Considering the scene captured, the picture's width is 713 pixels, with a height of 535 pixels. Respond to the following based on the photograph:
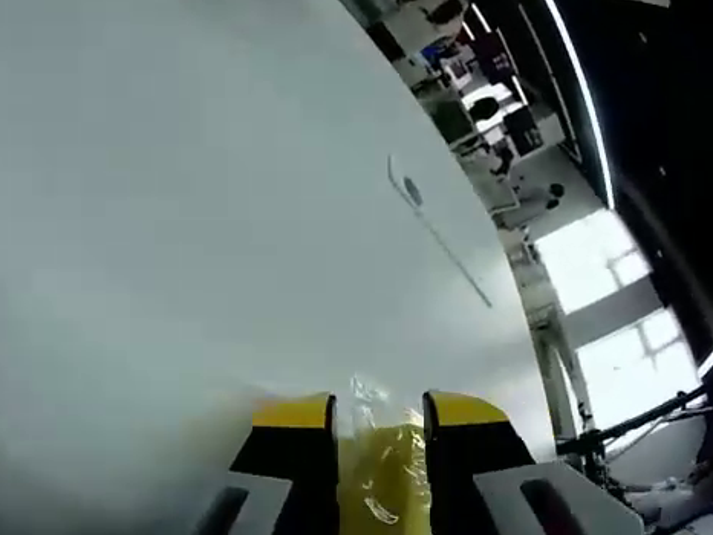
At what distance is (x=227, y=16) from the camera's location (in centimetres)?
18.7

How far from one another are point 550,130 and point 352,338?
22.460 ft

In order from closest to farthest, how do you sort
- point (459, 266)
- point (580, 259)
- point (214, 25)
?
1. point (214, 25)
2. point (459, 266)
3. point (580, 259)

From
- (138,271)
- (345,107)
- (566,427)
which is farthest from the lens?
(566,427)

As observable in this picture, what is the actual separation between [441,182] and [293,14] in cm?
38.2

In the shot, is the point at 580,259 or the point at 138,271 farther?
the point at 580,259

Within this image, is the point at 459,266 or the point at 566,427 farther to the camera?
the point at 566,427

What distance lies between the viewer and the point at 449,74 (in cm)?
272.6

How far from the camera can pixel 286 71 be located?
0.237 meters

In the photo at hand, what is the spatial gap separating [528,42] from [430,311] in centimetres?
666.6

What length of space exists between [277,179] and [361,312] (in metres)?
0.092

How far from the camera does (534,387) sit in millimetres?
598

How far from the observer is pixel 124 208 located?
94 mm

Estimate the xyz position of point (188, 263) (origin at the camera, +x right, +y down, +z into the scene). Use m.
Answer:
(-0.064, -0.001, 0.111)

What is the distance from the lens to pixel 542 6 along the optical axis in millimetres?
2925

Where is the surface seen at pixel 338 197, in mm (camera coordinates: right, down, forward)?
(-13, -50, 228)

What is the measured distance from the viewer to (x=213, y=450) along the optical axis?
0.088 meters

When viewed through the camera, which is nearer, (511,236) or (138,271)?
(138,271)

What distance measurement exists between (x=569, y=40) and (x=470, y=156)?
216.5 centimetres

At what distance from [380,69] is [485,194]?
264.4cm

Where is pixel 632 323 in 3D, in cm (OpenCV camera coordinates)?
(406.4, 93.5, 345.4)

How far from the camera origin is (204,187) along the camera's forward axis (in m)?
0.130

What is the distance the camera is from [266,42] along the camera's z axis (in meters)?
0.227
